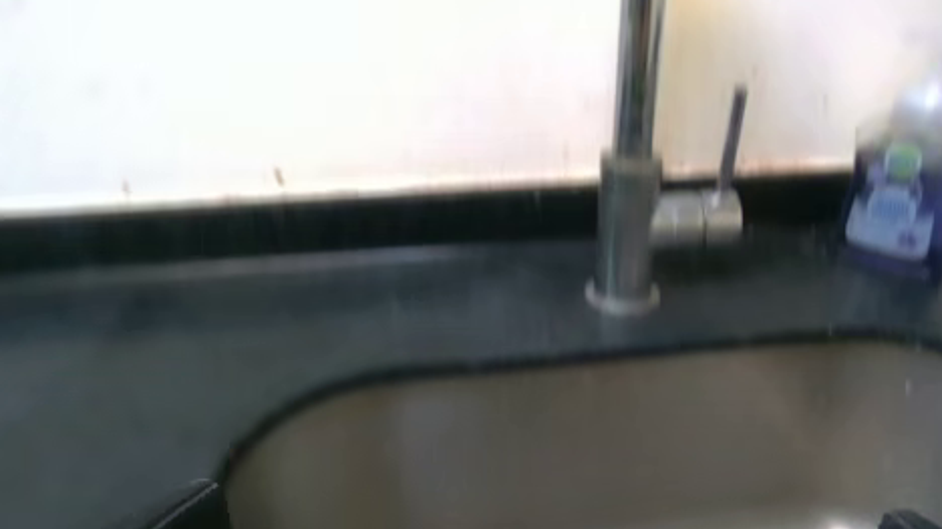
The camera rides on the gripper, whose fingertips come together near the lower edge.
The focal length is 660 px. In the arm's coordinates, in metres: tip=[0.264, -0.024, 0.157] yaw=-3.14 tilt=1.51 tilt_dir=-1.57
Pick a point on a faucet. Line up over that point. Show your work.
Faucet: at (635, 115)
Spot straight below the gripper: below the picture
Error right in the picture: about 0.040 m
Error up in the picture: about 0.301 m
Picture right, in the arm's axes = (cos(yaw), sin(yaw)) = (cos(-3.14), sin(-3.14)) = (-1.000, -0.002)
Picture up, in the arm's axes = (-sin(yaw), cos(yaw)) = (0.002, -1.000)
Move = error right * picture right + error up * picture up = 0.040 * (-1.000, -0.002) + 0.301 * (0.002, -1.000) = (-0.039, -0.301) m
New position = tip + move = (0.264, -0.024) + (-0.039, -0.301) = (0.225, -0.325) m
Distance to move = sqrt((-0.039)^2 + (-0.301)^2) = 0.304 m
Already lined up (within 0.02 m)? 0.304 >= 0.02, so no
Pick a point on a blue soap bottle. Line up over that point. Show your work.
Blue soap bottle: at (914, 188)
Spot straight below the gripper: below the picture
Error right in the picture: about 0.231 m
Error up in the picture: about 0.345 m
Picture right, in the arm's axes = (cos(yaw), sin(yaw)) = (cos(-3.14), sin(-3.14)) = (-1.000, -0.002)
Picture up, in the arm's axes = (-sin(yaw), cos(yaw)) = (0.002, -1.000)
Move = error right * picture right + error up * picture up = 0.231 * (-1.000, -0.002) + 0.345 * (0.002, -1.000) = (-0.230, -0.345) m
New position = tip + move = (0.264, -0.024) + (-0.230, -0.345) = (0.034, -0.369) m
Distance to move = sqrt((-0.230)^2 + (-0.345)^2) = 0.415 m
Already lined up (within 0.02 m)? 0.415 >= 0.02, so no
